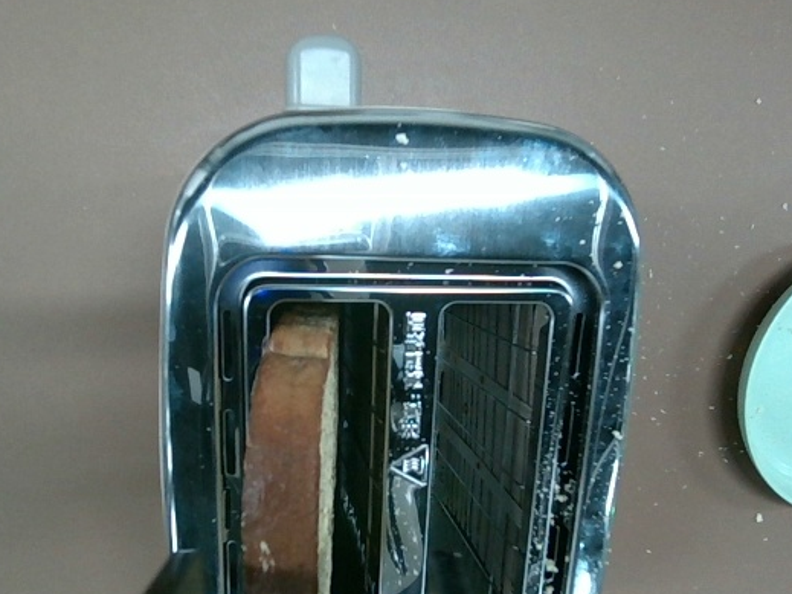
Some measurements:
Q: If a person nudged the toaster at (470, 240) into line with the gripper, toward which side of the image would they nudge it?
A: left
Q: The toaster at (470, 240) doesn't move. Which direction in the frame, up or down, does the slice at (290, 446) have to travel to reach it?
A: up
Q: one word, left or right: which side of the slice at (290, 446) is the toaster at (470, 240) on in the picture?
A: right
